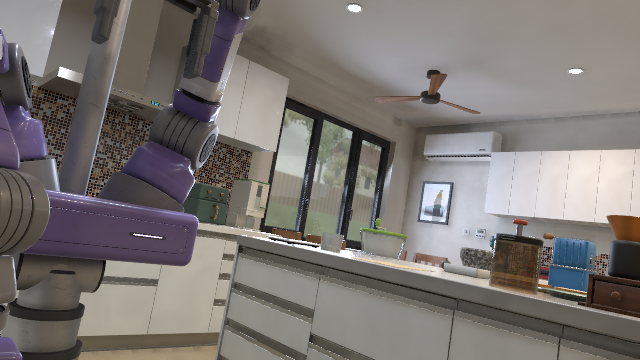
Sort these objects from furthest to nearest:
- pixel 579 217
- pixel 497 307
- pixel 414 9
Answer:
pixel 579 217 > pixel 414 9 > pixel 497 307

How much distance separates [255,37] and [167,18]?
0.76 metres

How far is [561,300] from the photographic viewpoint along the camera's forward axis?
1147 mm

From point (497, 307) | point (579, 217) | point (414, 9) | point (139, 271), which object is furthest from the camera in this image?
point (579, 217)

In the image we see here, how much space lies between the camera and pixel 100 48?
86.3 centimetres

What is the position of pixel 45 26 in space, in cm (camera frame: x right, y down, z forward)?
(-166.2, -92.9, 268.5)

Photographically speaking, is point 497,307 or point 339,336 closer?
point 497,307

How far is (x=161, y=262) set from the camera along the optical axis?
31.51 inches

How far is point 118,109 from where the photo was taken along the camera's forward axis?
3.26 meters

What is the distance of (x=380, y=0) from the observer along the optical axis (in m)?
3.00

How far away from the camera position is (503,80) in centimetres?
394.8

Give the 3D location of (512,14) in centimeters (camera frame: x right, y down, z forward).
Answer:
(125.7, -108.1, 289.7)

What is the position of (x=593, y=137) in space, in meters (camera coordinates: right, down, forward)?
(2.679, -0.416, 4.344)

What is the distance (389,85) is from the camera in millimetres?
4551

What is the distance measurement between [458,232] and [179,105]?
472.5 centimetres

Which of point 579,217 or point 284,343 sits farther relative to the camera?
point 579,217

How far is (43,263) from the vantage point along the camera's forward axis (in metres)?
0.76

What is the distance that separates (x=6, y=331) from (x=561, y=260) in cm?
176.8

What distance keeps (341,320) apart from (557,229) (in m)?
3.71

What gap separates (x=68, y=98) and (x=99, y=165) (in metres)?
0.51

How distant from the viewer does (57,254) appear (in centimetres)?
68.9

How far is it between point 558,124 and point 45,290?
193.12 inches

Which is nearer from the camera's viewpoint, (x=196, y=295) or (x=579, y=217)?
(x=196, y=295)
